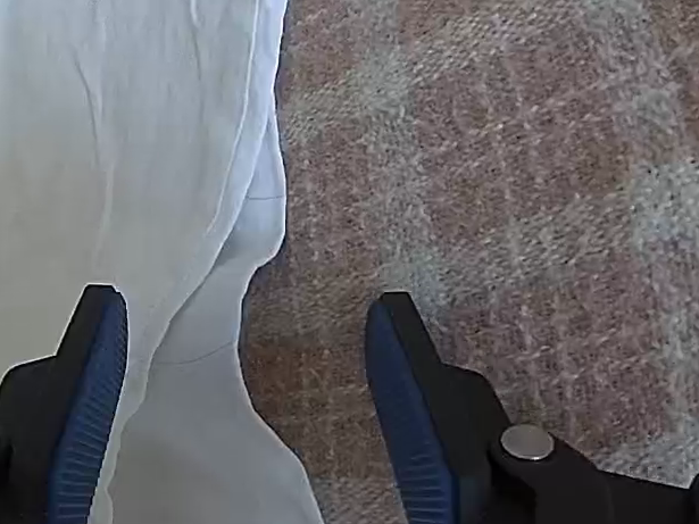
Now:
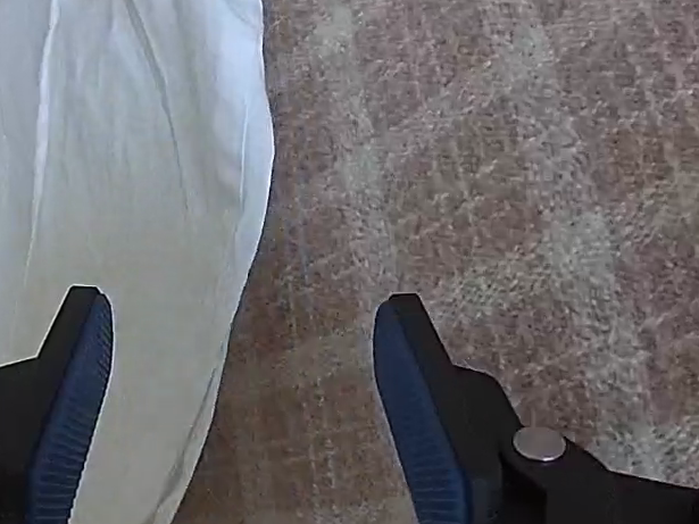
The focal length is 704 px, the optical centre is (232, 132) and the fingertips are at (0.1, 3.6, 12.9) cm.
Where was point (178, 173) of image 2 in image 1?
out of view
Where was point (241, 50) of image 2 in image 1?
out of view
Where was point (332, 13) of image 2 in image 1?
out of view
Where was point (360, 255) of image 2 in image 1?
[356, 6]
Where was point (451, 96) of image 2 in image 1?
out of view
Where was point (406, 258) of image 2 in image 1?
[409, 4]
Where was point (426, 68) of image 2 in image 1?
out of view
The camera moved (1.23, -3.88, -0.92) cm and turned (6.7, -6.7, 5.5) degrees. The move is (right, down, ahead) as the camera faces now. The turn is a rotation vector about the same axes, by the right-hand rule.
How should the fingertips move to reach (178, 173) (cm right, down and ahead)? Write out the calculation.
Match in image 1: out of view, so can't triangulate
Depth by eye ~ 19.0 cm
Right of the camera = (x - centre x) * depth / focal length = (178 - 232) * 19.0 / 704 = -1.5 cm
Down from the camera = (y - centre y) * depth / focal length = (173 - 132) * 19.0 / 704 = 1.1 cm
Offset = (right, down, depth) - fingertips = (-1.5, 1.1, 19.0) - (0.1, 3.6, 12.9) = (-1.6, -2.5, 6.1) cm
Between the fingers? no
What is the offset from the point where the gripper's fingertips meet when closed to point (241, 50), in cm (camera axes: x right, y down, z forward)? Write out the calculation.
Match in image 1: out of view, so can't triangulate
Depth by eye ~ 18.2 cm
Right of the camera = (x - centre x) * depth / focal length = (241 - 232) * 18.2 / 704 = 0.2 cm
Down from the camera = (y - centre y) * depth / focal length = (50 - 132) * 18.2 / 704 = -2.1 cm
Offset = (right, down, depth) - fingertips = (0.2, -2.1, 18.2) - (0.1, 3.6, 12.9) = (0.1, -5.7, 5.3) cm
Between the fingers? no
